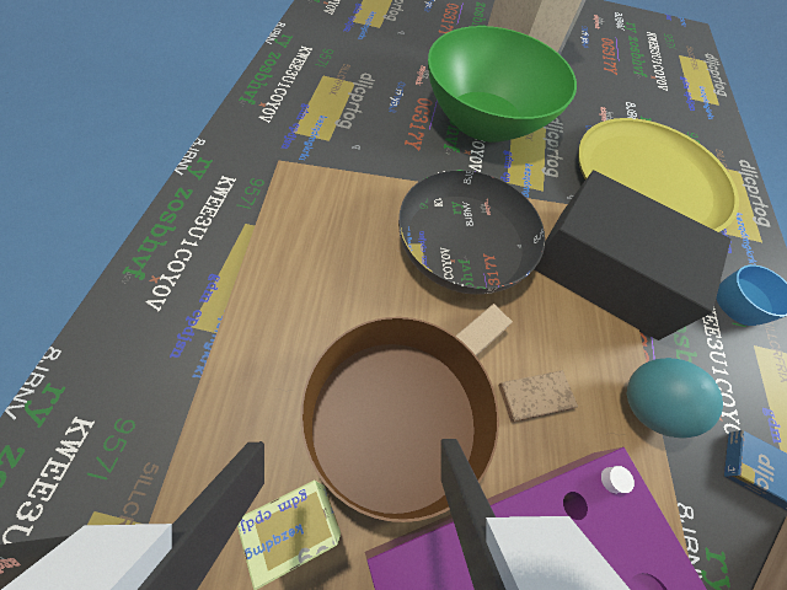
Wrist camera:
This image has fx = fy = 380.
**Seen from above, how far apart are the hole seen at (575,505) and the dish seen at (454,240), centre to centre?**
22.0 centimeters

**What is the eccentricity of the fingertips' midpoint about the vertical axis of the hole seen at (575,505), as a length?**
13.6 centimeters

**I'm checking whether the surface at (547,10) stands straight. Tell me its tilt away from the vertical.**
0°

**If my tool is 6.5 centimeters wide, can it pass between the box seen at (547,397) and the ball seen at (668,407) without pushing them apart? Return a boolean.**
false

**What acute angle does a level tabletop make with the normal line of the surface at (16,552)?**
0°

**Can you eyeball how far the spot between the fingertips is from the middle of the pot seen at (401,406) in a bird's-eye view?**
4.9 centimeters

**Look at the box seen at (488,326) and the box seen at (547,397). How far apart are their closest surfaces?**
2.7 centimeters

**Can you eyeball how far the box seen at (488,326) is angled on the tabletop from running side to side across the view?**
41°

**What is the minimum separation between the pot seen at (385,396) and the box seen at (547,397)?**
2.7 centimeters

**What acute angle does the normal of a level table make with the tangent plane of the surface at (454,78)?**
40°

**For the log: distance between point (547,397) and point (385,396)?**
12.4 centimeters

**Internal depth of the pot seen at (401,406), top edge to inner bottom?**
4.6 centimeters

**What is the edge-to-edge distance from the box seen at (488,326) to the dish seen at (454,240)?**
0.9 centimeters

